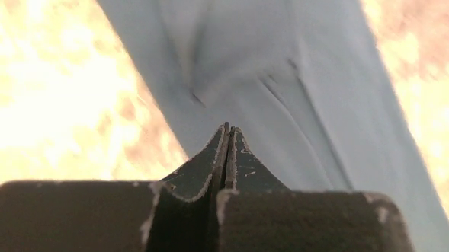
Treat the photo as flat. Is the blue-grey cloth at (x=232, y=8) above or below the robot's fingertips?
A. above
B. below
A
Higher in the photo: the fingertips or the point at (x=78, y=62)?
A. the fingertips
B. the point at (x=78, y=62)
B
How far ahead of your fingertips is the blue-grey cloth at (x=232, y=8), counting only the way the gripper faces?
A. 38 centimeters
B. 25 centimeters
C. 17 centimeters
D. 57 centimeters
C
